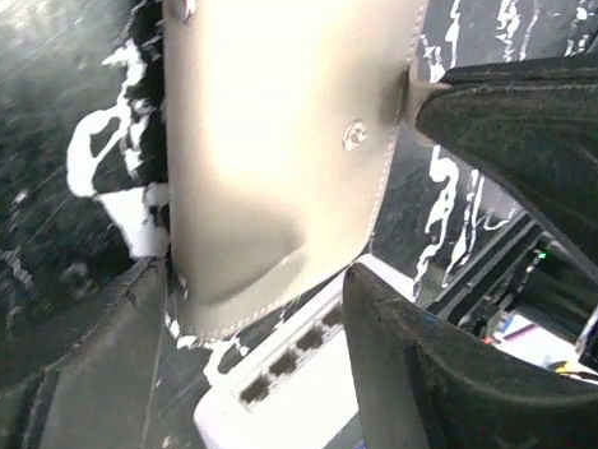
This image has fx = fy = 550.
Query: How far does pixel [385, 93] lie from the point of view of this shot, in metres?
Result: around 0.156 metres
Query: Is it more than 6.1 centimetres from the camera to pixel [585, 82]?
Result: yes
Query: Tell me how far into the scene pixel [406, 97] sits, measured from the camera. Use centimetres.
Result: around 16.3 centimetres
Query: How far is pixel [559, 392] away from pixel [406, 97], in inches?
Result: around 4.4 inches
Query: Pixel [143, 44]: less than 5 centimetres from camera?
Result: no
